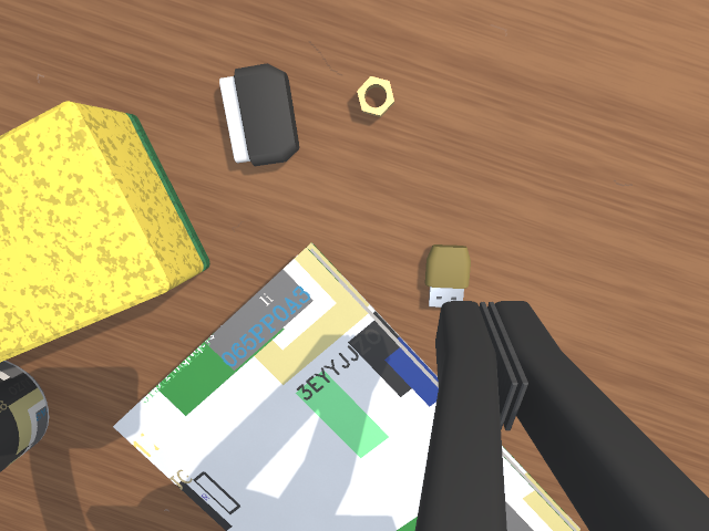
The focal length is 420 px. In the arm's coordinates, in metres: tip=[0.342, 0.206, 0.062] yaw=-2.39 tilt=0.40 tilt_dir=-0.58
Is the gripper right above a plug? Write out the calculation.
Plug: at (447, 273)
Going straight down, the gripper lands at: (449, 270)
Offset right in the image ≈ -0.001 m
Offset up in the image ≈ -0.001 m
Image right, in the arm's axes = (cos(yaw), sin(yaw)) = (cos(-2.39), sin(-2.39)) = (-0.731, -0.683)
Image up, in the arm's axes = (-sin(yaw), cos(yaw)) = (0.683, -0.731)
Move = offset right · image right + offset up · image up = -0.001 · (-0.731, -0.683) + (-0.001) · (0.683, -0.731) = (0.000, 0.001) m
New position = tip + move = (0.342, 0.206) + (0.000, 0.001) = (0.342, 0.207) m
Distance to move = √(0.000² + 0.001²) = 0.001 m
Lined up (within 0.02 m)? 0.001 < 0.02, so yes
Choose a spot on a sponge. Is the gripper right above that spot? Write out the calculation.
Sponge: at (84, 225)
Going straight down, the gripper lands at: (449, 270)
Offset right in the image ≈ -0.132 m
Offset up in the image ≈ 0.021 m
Image right, in the arm's axes = (cos(yaw), sin(yaw)) = (cos(-2.39), sin(-2.39)) = (-0.731, -0.683)
Image up, in the arm's axes = (-sin(yaw), cos(yaw)) = (0.683, -0.731)
Move = offset right · image right + offset up · image up = -0.132 · (-0.731, -0.683) + 0.021 · (0.683, -0.731) = (0.111, 0.075) m
New position = tip + move = (0.342, 0.206) + (0.111, 0.075) = (0.453, 0.281) m
Distance to move = √(0.111² + 0.075²) = 0.134 m
Lined up (within 0.02 m)? 0.134 ≥ 0.02, so no
